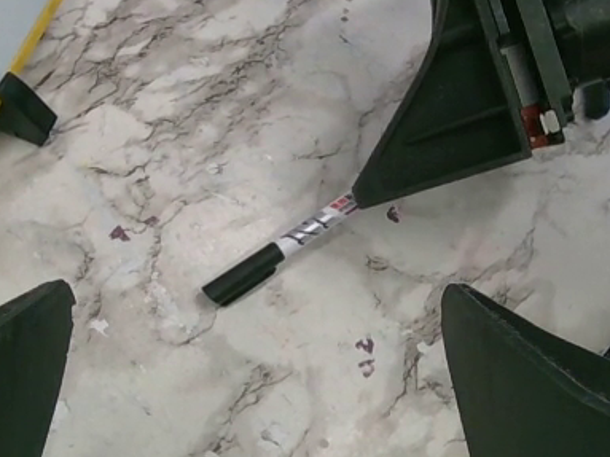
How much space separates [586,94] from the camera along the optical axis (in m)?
0.452

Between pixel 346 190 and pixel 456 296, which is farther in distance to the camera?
pixel 346 190

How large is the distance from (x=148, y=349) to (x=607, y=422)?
0.238 meters

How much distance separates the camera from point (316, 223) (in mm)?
306

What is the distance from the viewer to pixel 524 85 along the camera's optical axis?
0.275m

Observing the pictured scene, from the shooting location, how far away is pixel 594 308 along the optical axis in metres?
0.385

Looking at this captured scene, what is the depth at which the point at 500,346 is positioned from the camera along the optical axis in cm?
11.1

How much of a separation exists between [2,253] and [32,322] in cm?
17.4

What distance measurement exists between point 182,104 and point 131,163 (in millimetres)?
47

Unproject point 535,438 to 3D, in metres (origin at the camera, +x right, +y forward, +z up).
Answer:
(0.035, 0.096, -0.032)

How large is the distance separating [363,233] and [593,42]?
146 mm

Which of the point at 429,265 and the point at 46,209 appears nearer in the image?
the point at 46,209

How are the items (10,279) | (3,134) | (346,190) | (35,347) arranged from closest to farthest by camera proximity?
(35,347)
(10,279)
(3,134)
(346,190)

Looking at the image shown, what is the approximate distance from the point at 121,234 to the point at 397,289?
0.148 m

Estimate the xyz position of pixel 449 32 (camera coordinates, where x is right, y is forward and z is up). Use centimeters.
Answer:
(6.3, 27.2, 8.5)

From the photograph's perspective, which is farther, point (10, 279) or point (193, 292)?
point (193, 292)

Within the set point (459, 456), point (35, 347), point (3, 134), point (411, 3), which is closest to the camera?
point (35, 347)

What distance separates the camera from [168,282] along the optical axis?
300mm

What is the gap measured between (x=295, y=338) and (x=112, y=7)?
211 millimetres

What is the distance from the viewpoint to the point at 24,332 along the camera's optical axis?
12.1cm

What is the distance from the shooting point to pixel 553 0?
0.888 feet

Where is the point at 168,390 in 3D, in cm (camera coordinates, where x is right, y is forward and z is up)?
(-6.2, 28.1, -7.3)

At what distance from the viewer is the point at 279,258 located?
303 millimetres
